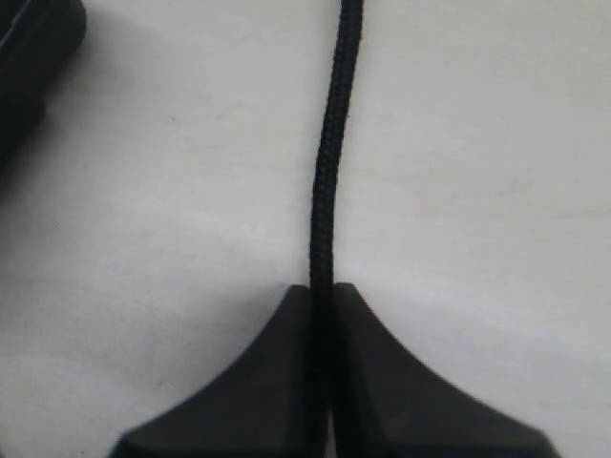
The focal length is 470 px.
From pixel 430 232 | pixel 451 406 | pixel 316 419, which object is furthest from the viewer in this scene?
pixel 430 232

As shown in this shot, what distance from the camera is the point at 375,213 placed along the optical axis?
137 millimetres

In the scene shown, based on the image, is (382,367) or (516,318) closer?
(382,367)

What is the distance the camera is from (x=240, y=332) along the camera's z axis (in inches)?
4.99

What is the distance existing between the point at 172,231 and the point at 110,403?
0.152 ft

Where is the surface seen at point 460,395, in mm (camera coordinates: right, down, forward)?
(22, 26, 68)

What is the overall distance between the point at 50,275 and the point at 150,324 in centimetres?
3.0

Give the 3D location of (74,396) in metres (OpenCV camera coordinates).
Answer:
(-0.058, 0.047, 0.121)

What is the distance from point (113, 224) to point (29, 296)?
28 millimetres

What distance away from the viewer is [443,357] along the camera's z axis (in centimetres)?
12.9

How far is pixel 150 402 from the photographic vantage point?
0.12 metres

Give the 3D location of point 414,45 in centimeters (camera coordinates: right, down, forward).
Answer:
(3.5, -5.3, 15.2)

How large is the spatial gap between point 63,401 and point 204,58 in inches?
4.07

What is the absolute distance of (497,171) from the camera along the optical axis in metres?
0.14

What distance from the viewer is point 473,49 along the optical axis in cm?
15.3

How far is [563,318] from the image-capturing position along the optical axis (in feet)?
0.44

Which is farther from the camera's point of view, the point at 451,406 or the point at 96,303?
the point at 96,303

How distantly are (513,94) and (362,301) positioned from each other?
0.09 m

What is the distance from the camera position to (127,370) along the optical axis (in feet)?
0.40

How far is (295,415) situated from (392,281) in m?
0.08

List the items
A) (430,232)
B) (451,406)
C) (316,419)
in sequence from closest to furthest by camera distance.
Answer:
(451,406) → (316,419) → (430,232)

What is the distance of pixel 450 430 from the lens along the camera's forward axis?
56 millimetres

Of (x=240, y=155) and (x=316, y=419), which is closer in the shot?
(x=316, y=419)
